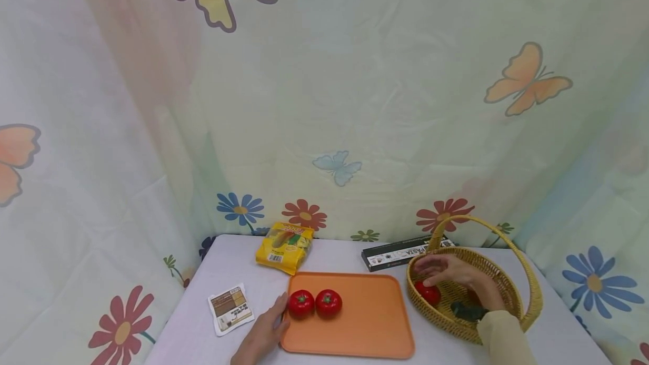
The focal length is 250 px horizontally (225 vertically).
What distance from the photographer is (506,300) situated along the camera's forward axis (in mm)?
628

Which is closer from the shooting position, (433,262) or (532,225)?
(433,262)

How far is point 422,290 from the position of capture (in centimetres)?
62.5

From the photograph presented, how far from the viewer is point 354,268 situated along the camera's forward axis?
759mm

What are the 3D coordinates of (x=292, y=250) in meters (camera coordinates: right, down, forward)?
(-0.097, 0.224, 0.736)

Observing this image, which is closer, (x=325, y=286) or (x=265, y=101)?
(x=265, y=101)

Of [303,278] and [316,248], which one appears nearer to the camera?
[303,278]

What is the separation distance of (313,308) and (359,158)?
0.433 m

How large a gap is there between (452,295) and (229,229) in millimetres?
717

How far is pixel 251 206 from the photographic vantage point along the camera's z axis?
0.775m

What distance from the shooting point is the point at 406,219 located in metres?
0.784

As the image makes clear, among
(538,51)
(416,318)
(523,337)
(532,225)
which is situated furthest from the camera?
(532,225)

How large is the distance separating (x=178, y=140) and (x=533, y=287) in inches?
32.09

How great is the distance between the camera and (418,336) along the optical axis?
0.582 meters

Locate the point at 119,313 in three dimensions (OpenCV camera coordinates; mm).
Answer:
(-405, 287, 474)

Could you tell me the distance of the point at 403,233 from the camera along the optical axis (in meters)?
0.822

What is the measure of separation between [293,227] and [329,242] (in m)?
0.134

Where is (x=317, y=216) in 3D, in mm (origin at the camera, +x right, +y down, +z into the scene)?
(-25, 119, 790)

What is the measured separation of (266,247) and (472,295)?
0.570 metres

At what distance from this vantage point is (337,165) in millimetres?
643

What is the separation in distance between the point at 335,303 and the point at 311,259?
194 millimetres

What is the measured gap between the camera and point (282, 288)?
68.4 centimetres

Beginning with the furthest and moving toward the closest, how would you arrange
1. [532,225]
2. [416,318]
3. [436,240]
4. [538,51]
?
[532,225]
[436,240]
[416,318]
[538,51]
